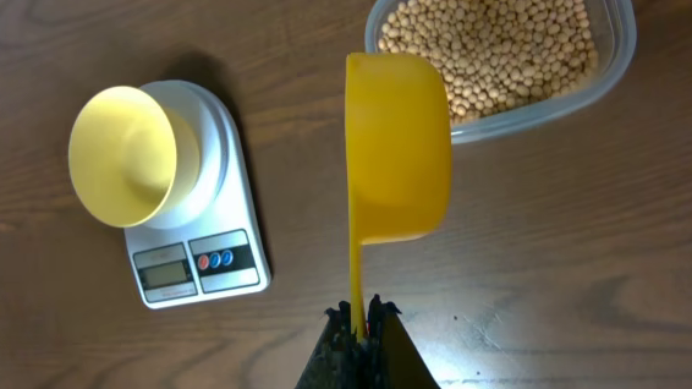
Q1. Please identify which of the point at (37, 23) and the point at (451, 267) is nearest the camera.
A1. point at (451, 267)

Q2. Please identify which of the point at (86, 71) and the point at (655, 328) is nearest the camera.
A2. point at (655, 328)

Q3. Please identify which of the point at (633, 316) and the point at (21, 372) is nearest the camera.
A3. point at (633, 316)

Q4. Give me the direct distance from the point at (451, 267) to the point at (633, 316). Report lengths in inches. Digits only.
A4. 5.4

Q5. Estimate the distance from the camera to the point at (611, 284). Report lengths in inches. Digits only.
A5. 11.6

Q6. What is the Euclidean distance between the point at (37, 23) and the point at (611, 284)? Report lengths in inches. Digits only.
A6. 26.2

